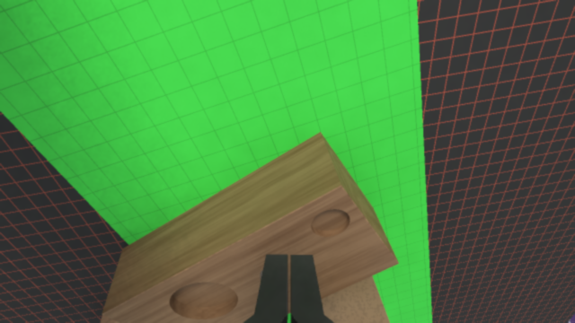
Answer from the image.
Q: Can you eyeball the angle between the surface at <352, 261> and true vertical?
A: 90°
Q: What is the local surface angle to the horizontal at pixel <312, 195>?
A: 89°
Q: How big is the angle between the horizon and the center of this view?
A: 52°
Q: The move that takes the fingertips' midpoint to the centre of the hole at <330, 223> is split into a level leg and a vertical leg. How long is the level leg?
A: 4 cm
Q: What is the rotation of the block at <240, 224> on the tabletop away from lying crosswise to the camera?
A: 32°
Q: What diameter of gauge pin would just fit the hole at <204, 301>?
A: 4 cm
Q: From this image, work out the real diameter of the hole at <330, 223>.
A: 2 cm
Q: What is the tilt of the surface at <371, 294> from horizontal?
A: 90°
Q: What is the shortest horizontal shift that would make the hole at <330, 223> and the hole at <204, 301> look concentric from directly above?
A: 10 cm
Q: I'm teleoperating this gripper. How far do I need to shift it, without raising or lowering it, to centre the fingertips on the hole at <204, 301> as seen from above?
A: 10 cm
